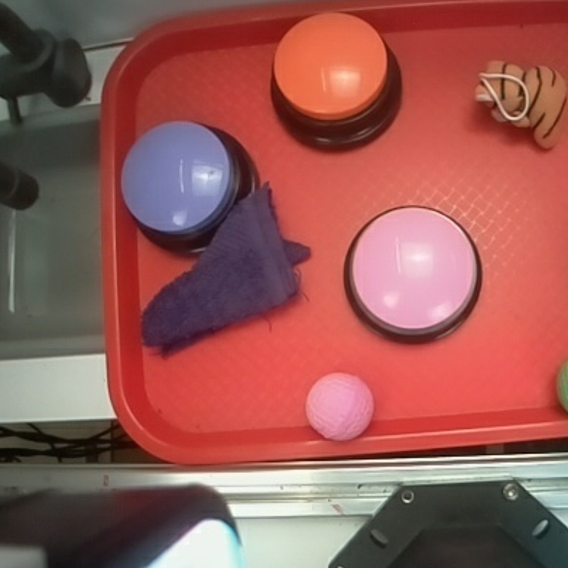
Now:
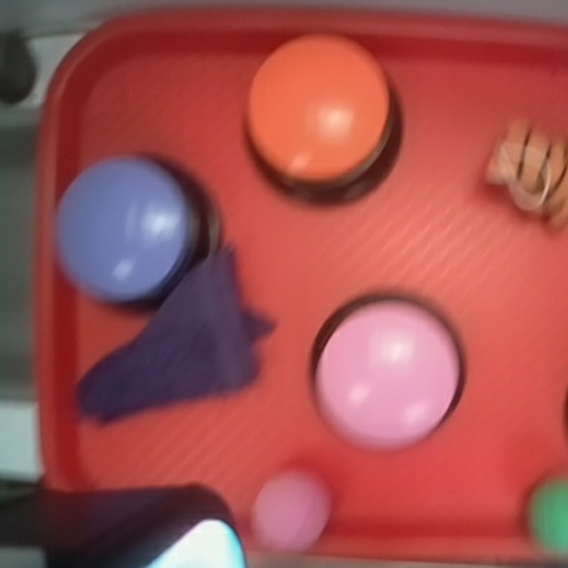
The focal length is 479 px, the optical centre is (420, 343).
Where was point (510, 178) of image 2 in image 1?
[494, 100]
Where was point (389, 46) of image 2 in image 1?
[383, 22]
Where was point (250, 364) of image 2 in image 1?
[292, 283]
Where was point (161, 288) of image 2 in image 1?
[210, 227]
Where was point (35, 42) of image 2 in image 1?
[88, 54]
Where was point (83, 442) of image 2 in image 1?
[147, 374]
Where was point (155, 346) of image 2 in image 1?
[209, 274]
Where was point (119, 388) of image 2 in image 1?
[179, 315]
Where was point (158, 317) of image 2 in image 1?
[209, 248]
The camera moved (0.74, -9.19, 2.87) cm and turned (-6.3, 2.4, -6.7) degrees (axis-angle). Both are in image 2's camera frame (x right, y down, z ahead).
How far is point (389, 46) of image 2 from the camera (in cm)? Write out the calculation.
Match in image 1: (383, 22)
Lens distortion: too large to triangulate
Estimated depth ≈ 26.5 cm
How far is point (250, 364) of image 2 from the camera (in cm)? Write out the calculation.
Match in image 1: (292, 283)
Lens distortion: small
With the camera's turn undone = (292, 283) rotated by (6.3, -2.4, 6.7) degrees = (279, 211)
Disparity in y = 211 - 364 = -153 px
Pixels from centre = 211 - 343 = -132 px
Depth = (focal length × move down - pixels from centre × move ahead) / disparity = (479 × (-9.19) - (-132) × 2.87) / (-153) = (-4402.01 - (-378.84)) / (-153) = -4023.17 / (-153) = 26.3 cm
